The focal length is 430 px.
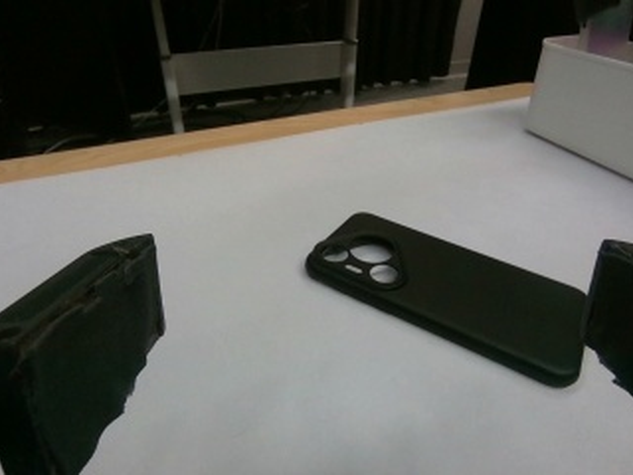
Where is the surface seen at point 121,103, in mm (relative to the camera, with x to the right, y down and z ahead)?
(-694, -476, 1553)

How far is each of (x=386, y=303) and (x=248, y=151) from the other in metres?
0.234

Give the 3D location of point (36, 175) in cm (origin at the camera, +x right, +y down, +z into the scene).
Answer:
(-26.1, -5.8, 40.8)

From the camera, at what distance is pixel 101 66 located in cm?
148.4

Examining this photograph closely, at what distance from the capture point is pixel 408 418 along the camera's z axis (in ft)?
0.651

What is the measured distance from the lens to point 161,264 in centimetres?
28.2

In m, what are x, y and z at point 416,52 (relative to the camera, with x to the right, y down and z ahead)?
(0.588, -1.088, 2.501)

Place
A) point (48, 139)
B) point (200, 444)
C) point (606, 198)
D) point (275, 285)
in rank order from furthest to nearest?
point (48, 139), point (606, 198), point (275, 285), point (200, 444)

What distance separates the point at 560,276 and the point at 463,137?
0.736ft

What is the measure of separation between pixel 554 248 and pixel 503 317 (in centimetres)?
10.5

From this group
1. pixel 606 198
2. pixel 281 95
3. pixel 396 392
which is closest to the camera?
pixel 396 392

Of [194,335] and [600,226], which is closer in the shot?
[194,335]

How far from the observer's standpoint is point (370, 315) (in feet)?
0.819

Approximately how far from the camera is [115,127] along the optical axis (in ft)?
5.338

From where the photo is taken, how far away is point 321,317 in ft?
0.814

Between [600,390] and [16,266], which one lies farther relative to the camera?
[16,266]

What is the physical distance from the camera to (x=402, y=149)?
43.2 cm

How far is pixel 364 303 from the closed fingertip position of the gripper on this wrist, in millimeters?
149

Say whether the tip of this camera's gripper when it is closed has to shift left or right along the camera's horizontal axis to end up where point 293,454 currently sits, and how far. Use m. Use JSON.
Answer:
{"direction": "left", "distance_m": 0.024}

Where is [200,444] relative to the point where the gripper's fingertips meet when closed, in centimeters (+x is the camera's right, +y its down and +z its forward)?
(-6.4, 8.2, 7.5)

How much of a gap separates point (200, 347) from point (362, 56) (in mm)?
2410

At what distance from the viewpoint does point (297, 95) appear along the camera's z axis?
230.6cm

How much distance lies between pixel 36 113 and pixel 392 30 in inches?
70.07

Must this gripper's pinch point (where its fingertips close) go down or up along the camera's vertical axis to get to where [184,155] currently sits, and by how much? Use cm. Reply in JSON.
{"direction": "up", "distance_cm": 8.5}

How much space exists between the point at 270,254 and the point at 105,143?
1.696 metres

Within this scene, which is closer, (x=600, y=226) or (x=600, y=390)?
(x=600, y=390)

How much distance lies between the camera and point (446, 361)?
0.225 m
